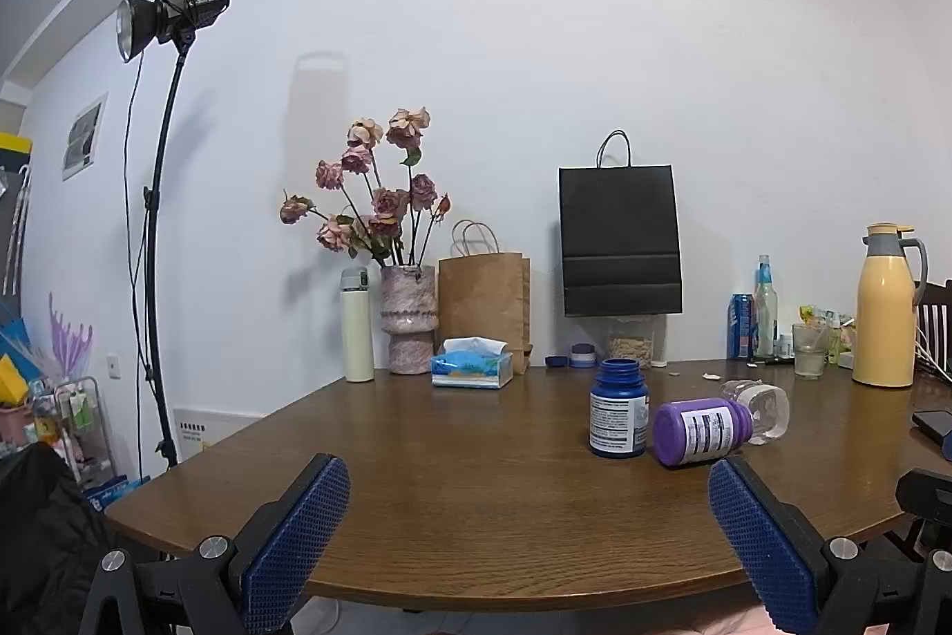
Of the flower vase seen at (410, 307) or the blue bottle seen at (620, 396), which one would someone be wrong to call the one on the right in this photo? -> The flower vase
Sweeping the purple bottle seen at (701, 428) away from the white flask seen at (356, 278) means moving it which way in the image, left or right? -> Right
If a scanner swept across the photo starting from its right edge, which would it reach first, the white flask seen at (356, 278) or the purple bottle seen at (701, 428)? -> The purple bottle
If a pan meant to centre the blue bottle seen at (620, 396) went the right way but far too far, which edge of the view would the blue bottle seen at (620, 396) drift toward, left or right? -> Left
